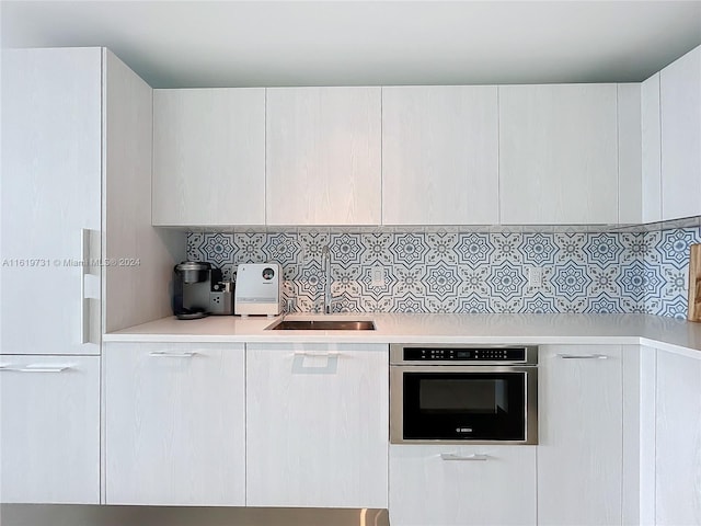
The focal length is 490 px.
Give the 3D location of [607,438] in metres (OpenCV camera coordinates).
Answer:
(1.03, 0.70, 1.97)

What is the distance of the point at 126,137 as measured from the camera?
2.20 meters

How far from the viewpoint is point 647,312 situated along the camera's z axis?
276cm

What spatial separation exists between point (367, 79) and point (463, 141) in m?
0.64

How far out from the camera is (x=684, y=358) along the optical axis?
1738mm

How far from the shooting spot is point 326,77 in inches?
102

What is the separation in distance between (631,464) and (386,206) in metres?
1.50

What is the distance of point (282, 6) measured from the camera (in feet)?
6.29

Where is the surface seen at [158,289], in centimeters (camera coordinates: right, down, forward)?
(-98, 14, 254)

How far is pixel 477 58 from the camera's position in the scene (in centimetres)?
235

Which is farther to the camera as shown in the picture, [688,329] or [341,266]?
[341,266]

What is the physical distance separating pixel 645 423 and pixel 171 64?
2.65 metres

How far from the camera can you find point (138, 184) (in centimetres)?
231

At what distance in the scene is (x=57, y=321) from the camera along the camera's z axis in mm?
2018

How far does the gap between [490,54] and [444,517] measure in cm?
204

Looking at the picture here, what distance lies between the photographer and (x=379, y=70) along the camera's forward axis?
2.48 metres

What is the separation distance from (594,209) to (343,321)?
1369 millimetres

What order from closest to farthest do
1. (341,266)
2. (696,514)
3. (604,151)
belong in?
(696,514) → (604,151) → (341,266)

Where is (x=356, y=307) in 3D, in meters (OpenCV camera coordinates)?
(0.03, 0.25, 2.84)

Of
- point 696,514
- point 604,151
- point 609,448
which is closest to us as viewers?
point 696,514

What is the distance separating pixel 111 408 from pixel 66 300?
0.47 m

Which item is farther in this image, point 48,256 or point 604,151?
point 604,151

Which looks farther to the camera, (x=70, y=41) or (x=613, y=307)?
(x=613, y=307)
